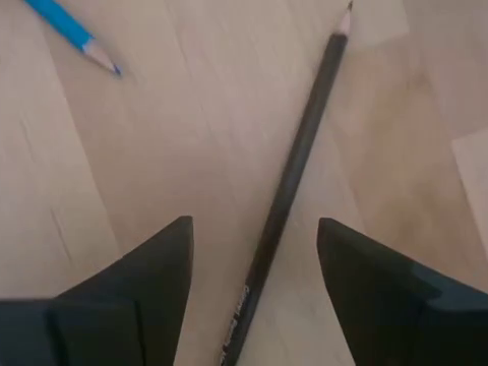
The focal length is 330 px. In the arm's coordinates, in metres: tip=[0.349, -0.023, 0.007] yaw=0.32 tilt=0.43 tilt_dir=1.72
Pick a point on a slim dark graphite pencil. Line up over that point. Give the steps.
Slim dark graphite pencil: at (295, 183)
Spot straight below the gripper: (251, 232)
Offset right in the image: about 0.017 m
Offset up in the image: about 0.020 m
Image right, in the arm's axes = (cos(yaw), sin(yaw)) = (cos(0.32), sin(0.32)) = (0.949, 0.315)
Image up, in the arm's axes = (-sin(yaw), cos(yaw)) = (-0.315, 0.949)
Move = offset right * image right + offset up * image up = 0.017 * (0.949, 0.315) + 0.020 * (-0.315, 0.949) = (0.010, 0.024) m
Target = tip + move = (0.349, -0.023) + (0.010, 0.024) = (0.359, 0.001) m
Length of the move = sqrt(0.010^2 + 0.024^2) = 0.026 m
Lined up before the move (within 0.02 m)? 0.026 >= 0.02, so no
